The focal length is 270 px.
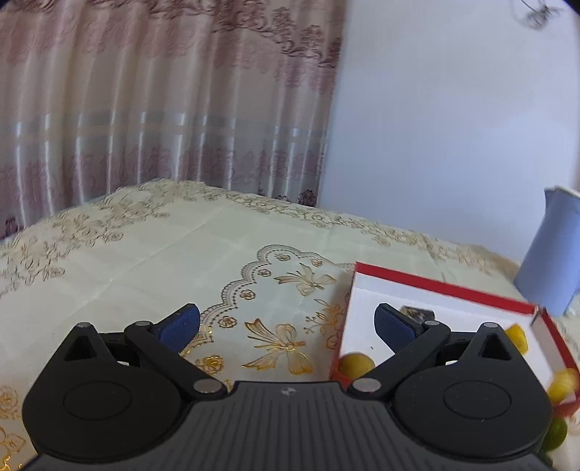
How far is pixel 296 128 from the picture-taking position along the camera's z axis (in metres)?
1.168

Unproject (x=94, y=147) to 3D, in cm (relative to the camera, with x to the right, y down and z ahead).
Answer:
(-53.0, -25.6, 56.9)

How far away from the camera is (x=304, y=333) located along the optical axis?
255 millimetres

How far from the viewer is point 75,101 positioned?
18.79 inches

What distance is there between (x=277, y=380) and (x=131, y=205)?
1.522 feet

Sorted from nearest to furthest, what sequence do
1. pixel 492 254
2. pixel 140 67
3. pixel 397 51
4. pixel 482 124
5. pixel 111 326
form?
pixel 111 326
pixel 492 254
pixel 140 67
pixel 482 124
pixel 397 51

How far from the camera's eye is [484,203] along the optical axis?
94.3 centimetres

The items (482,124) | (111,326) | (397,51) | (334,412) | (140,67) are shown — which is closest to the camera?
(334,412)

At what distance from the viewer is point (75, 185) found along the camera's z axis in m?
0.567

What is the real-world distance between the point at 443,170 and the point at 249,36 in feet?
3.114

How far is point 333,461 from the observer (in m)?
0.038

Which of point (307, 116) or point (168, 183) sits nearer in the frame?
point (168, 183)

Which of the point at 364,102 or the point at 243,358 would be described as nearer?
the point at 243,358

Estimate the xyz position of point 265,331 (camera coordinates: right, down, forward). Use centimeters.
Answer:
(-2.2, 8.7, 25.0)

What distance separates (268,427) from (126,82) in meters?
0.848

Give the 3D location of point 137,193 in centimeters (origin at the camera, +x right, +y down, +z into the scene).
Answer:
(-34.3, -10.8, 54.6)

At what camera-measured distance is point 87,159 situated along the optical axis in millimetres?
571

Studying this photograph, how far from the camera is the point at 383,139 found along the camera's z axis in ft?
3.708

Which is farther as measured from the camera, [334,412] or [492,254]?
[492,254]

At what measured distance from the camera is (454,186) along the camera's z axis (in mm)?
1005

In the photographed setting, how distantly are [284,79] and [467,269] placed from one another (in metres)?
1.007

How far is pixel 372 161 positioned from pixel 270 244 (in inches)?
37.52

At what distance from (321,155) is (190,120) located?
0.719m
